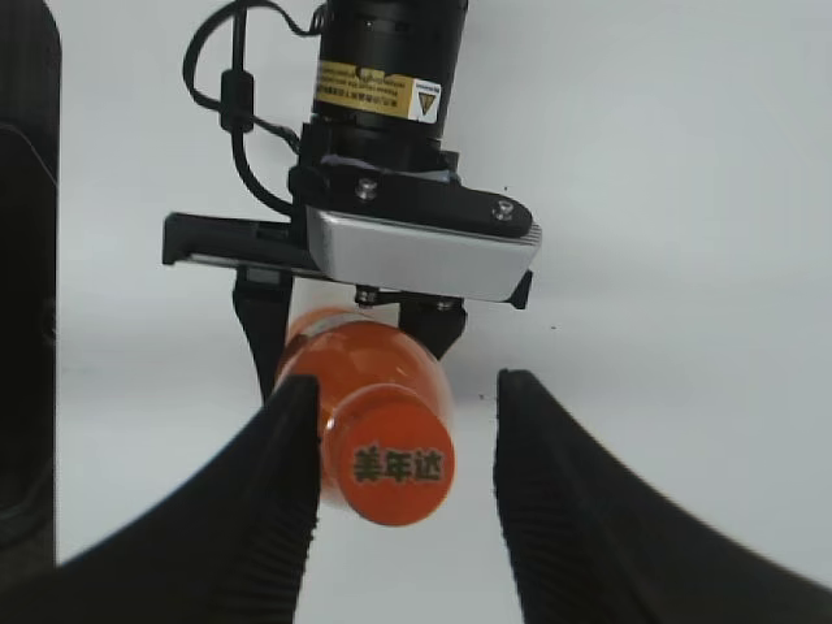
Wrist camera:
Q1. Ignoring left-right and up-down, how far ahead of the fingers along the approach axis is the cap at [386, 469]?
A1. approximately 1.0 in

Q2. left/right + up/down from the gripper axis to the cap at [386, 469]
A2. 0.2 in to the left; 1.3 in down

